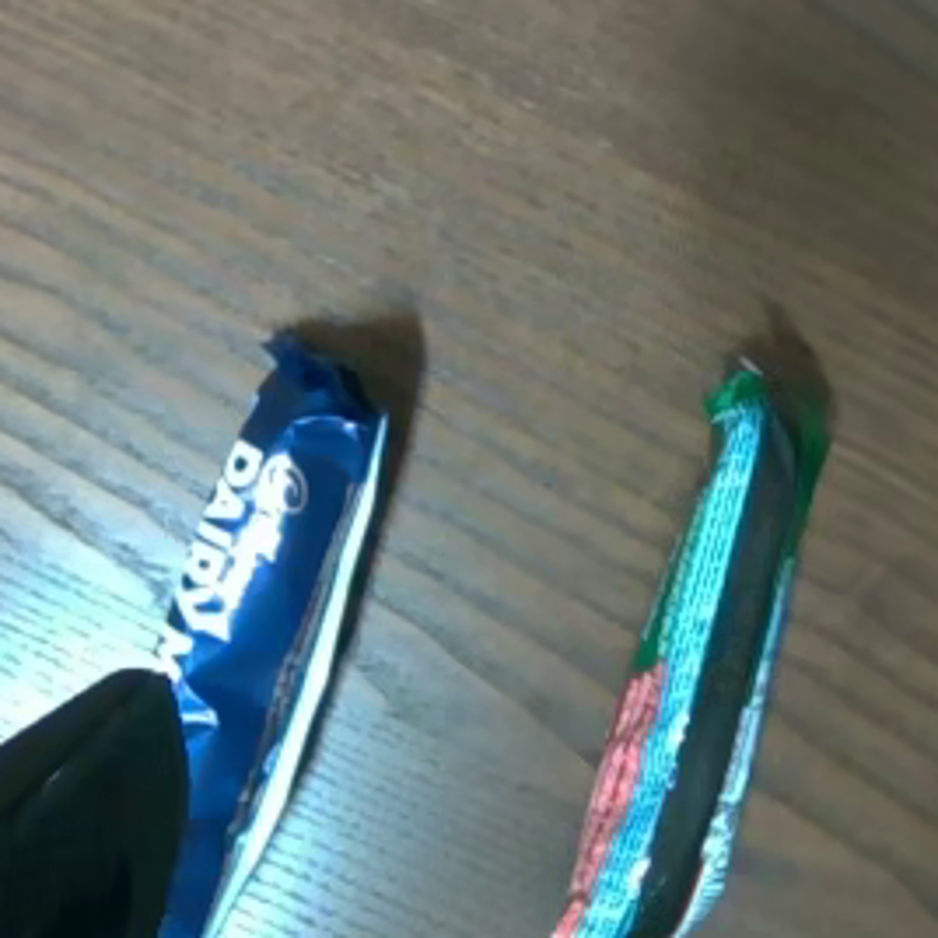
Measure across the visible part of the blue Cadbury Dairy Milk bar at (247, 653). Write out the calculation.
Actual size: about 3.7 cm
Endpoints: (166, 632), (329, 674)
Apparent size = sqrt((329 - 166)^2 + (674 - 632)^2) = 168 px
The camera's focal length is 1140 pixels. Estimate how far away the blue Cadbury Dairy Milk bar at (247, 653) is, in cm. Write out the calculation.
Distance from the camera = focal length * actual size / apparent size = 1140 * 3.7 / 168 = 25.1 cm
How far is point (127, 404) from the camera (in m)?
0.263
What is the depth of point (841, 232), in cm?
27.5
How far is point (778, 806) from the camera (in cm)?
27.1
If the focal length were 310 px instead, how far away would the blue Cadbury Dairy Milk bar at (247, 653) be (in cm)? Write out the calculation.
Distance from the camera = focal length * actual size / apparent size = 310 * 3.7 / 168 = 6.8 cm
